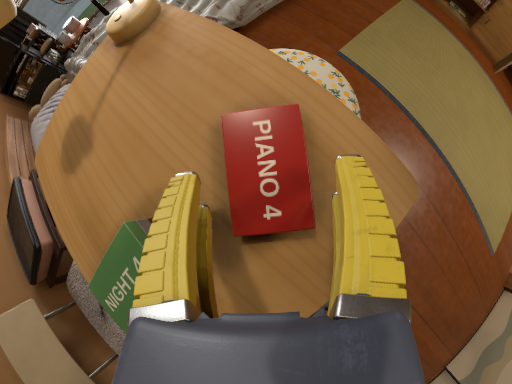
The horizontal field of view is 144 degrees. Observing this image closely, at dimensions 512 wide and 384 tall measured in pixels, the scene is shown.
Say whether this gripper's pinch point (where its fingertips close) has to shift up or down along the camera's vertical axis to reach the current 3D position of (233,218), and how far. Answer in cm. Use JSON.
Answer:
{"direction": "down", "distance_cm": 2.3}

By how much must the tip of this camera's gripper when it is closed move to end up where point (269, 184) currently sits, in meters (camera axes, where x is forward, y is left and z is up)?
(0.020, -0.002, 0.005)

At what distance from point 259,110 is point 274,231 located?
10.4 centimetres

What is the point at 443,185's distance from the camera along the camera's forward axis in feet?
2.522

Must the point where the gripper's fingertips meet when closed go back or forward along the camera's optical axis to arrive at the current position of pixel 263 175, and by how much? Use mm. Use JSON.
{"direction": "forward", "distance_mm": 21}

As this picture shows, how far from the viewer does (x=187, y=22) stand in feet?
0.659

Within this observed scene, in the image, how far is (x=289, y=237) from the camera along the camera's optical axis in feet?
0.592

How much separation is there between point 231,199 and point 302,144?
75 mm

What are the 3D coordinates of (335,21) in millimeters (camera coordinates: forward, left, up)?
(853, -475, 1019)

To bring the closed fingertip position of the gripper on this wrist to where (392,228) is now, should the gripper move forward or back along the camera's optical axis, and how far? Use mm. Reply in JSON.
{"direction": "back", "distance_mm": 77}

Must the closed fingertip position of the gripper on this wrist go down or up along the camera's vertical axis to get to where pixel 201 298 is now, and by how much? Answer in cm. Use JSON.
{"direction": "down", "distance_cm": 5.5}

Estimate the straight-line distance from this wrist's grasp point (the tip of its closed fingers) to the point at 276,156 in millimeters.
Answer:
35

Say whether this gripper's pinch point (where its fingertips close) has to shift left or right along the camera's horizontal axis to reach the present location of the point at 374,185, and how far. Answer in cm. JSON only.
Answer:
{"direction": "right", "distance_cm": 5.3}

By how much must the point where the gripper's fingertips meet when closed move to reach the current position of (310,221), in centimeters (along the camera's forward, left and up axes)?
(1.5, -3.6, -2.5)

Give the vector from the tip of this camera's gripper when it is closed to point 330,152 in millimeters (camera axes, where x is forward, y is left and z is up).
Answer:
(31, -60, 35)

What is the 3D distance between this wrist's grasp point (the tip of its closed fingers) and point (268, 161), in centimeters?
3.2

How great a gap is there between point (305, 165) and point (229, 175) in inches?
2.51

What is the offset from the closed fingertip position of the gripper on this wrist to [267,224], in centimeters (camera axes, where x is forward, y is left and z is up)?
(1.9, -0.1, -2.8)

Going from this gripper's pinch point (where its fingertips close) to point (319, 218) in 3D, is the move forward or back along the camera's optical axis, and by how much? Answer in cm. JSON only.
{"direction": "forward", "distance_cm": 3.1}

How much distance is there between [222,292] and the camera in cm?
18.7
